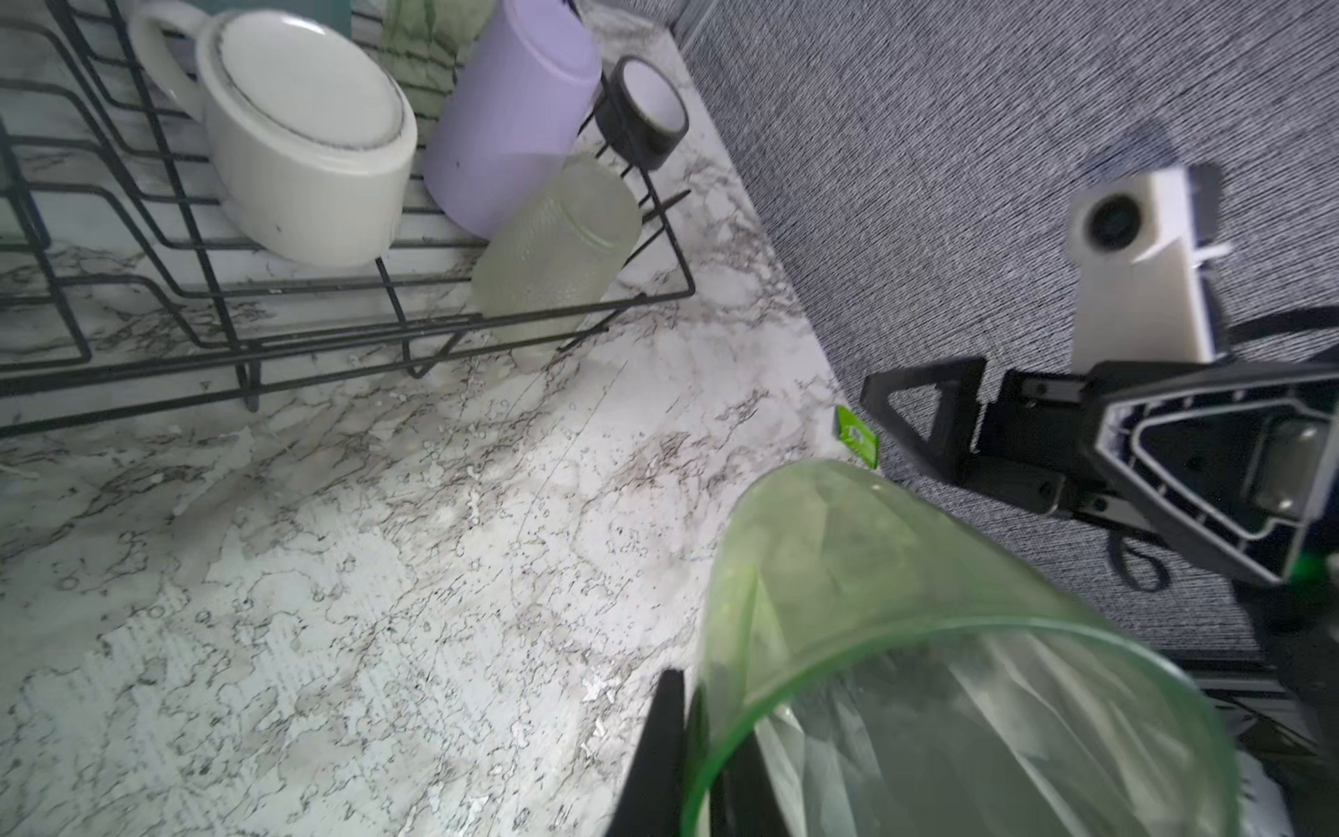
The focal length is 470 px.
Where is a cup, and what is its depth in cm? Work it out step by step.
Location: (304, 114)
Edge pixels: (211, 159), (376, 66)
Size in pixels = sqrt((376 - 211)^2 + (159 - 66)^2) = 189 px
Real size: about 8.6 cm
Depth = focal length * real size / size in pixels = 470 * 8.6 / 189 = 21.4 cm
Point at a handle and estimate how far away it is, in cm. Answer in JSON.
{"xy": [155, 59], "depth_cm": 21.4}
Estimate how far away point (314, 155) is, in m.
0.212
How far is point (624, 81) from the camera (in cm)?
45.6
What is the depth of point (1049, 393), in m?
0.212
